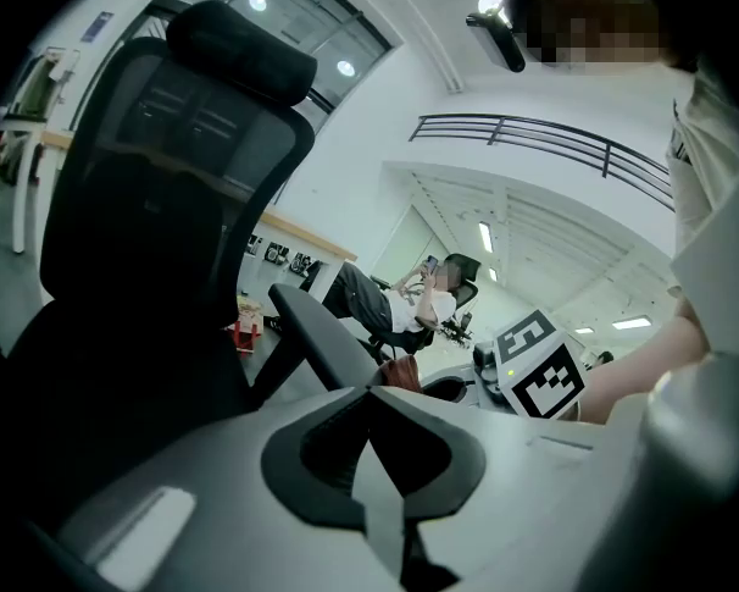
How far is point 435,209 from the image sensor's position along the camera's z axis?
4271 mm

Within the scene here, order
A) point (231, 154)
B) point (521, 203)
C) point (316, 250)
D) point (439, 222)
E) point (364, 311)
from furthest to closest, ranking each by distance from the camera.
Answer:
point (439, 222)
point (521, 203)
point (364, 311)
point (316, 250)
point (231, 154)

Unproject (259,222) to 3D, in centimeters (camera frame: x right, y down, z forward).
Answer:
(-27.6, -18.5, 40.7)

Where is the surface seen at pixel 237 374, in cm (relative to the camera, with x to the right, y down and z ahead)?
(-27.5, 16.2, 31.9)

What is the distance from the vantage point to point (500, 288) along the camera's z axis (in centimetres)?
548.8

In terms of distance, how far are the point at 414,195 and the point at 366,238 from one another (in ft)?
4.839

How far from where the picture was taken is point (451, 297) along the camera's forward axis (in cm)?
120.5

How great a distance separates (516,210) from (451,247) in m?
3.551

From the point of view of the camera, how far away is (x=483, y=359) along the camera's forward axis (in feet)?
0.546

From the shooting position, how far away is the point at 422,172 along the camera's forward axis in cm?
302.7

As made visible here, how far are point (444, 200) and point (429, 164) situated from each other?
150.5 centimetres

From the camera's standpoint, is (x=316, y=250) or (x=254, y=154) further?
(x=316, y=250)

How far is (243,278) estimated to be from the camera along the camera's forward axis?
4.985 feet

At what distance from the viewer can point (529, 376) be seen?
0.102 m

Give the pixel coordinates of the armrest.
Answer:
(331, 342)

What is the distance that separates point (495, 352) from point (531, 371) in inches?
2.04

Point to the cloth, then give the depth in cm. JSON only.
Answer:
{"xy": [403, 371], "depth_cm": 20.1}

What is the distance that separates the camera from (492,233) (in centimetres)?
312.3

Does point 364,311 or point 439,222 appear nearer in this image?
point 364,311
